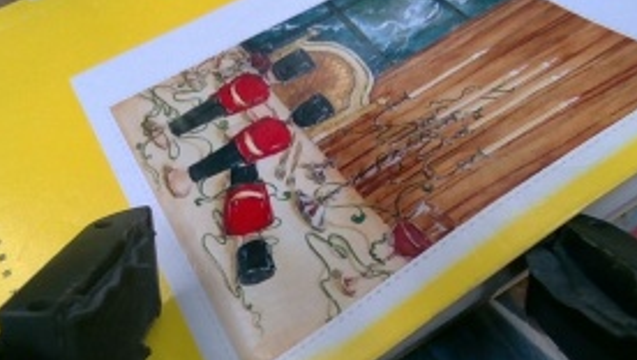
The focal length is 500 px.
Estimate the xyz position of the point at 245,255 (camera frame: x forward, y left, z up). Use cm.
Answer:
(10.4, 1.5, -1.6)

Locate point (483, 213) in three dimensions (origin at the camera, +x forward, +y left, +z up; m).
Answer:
(0.091, -0.029, -0.006)

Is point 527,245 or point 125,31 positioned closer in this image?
point 527,245

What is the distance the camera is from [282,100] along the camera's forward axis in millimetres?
130

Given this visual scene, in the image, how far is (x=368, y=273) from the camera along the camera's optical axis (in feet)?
0.322

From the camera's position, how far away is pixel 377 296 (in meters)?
0.095

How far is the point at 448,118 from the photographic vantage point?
120 mm

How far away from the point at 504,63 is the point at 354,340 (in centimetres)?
8.1

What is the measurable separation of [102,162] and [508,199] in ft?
0.277

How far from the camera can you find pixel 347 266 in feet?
0.327

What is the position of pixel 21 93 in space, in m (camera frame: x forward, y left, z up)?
(0.135, 0.081, 0.024)

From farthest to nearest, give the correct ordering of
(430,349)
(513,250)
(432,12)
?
(432,12) → (430,349) → (513,250)

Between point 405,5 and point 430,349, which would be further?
point 405,5

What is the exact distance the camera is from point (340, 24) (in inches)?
5.82

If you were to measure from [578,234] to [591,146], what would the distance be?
39 mm

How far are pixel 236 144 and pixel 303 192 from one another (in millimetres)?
23

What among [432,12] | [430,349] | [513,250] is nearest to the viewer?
[513,250]

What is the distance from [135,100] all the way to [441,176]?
0.255 feet

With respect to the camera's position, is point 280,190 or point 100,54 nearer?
point 280,190

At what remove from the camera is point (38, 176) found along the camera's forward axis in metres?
0.109

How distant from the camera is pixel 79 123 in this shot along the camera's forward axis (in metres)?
0.122

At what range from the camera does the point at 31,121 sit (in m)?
0.125
